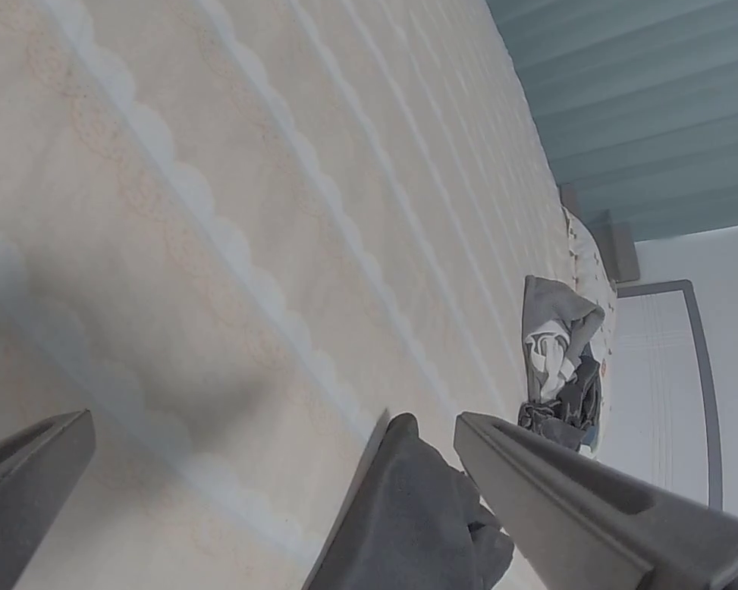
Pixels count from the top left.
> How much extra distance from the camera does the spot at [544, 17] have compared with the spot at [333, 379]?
37.3 inches
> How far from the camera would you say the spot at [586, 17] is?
44.1 inches
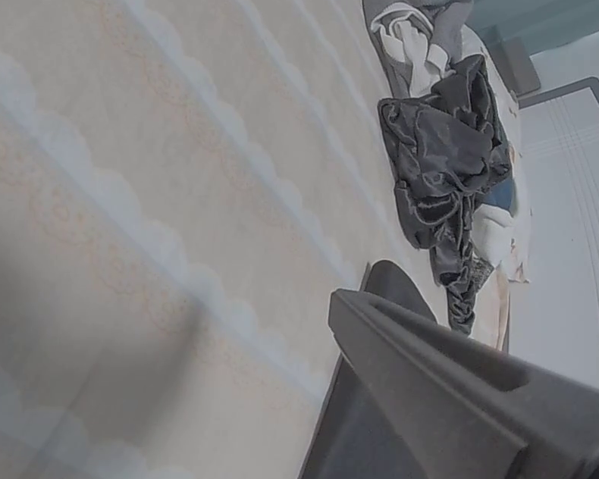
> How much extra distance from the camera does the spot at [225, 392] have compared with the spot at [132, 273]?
1.6 inches
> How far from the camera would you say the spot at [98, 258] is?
4.8 inches
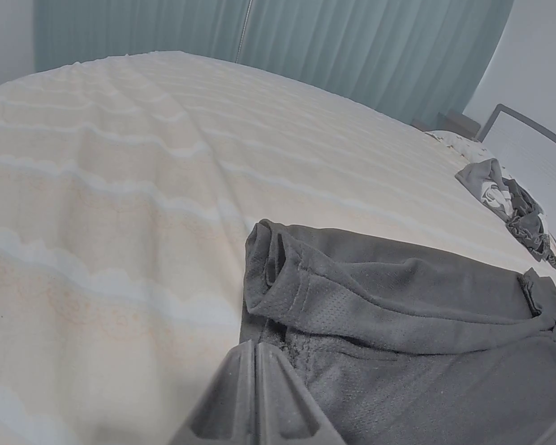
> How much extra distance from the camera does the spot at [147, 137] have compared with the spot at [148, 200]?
2.4 inches
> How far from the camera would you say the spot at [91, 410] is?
2.2 inches
